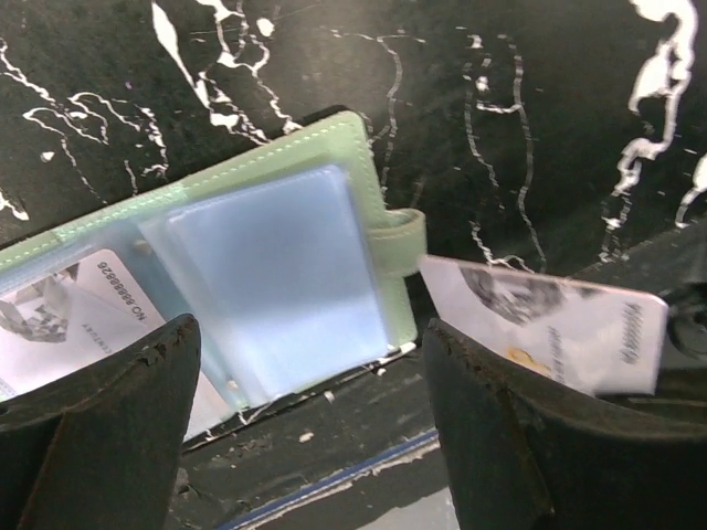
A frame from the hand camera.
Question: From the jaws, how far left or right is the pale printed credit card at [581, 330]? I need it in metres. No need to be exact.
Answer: Maybe 0.06 metres right.

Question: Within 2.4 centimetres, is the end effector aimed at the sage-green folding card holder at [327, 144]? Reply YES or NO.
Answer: NO

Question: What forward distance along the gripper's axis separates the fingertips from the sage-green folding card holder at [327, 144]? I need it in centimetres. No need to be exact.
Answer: Estimated 4 centimetres.

